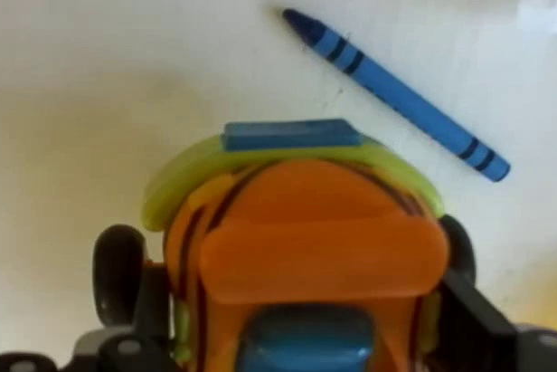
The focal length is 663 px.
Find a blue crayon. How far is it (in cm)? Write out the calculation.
Position in the image: (401, 98)
Opposite edges: (282, 9), (506, 175)
Span in the image = √((506 - 282)² + (175 - 9)²) = 279 px
Actual span ≈ 8.7 cm
Distance = focal length · actual span / span in the image = 663 · 8.7 / 279 = 20.7 cm
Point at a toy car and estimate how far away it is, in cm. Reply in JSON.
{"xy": [320, 263], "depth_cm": 13.8}
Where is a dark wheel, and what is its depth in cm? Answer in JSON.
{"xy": [119, 275], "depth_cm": 16.7}
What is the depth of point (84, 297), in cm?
23.7
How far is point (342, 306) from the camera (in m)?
0.146
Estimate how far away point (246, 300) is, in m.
0.140
